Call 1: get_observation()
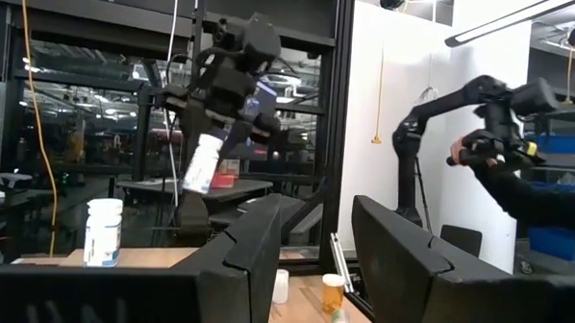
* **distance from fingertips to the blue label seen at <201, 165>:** 36 cm.
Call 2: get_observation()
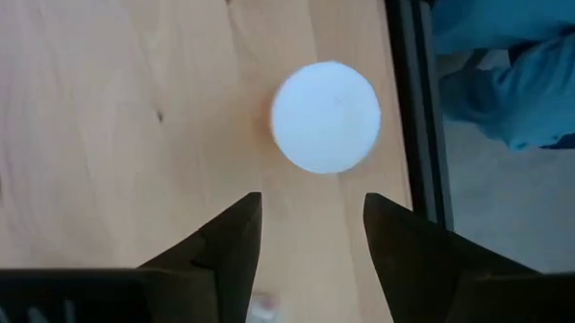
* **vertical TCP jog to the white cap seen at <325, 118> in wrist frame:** Up by 3 cm.
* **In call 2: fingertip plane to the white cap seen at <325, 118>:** 2 cm.
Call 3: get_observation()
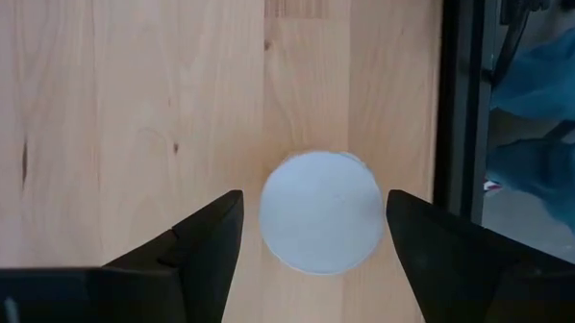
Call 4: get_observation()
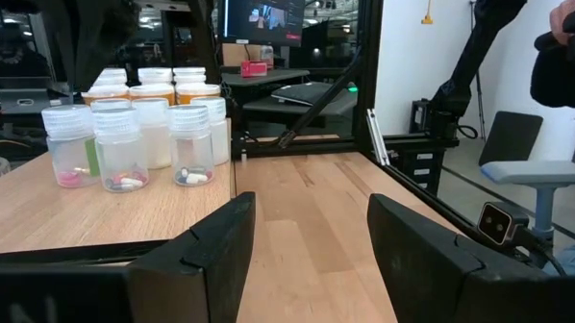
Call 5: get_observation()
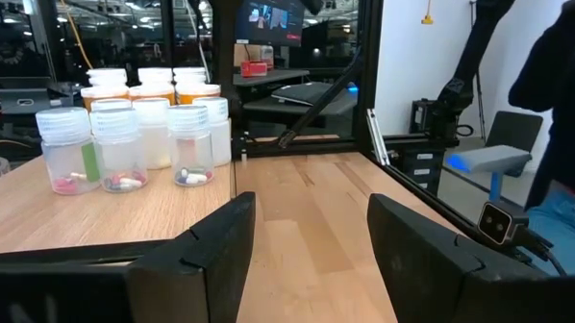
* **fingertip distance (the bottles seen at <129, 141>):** 18 cm.
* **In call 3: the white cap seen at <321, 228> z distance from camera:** 11 cm.
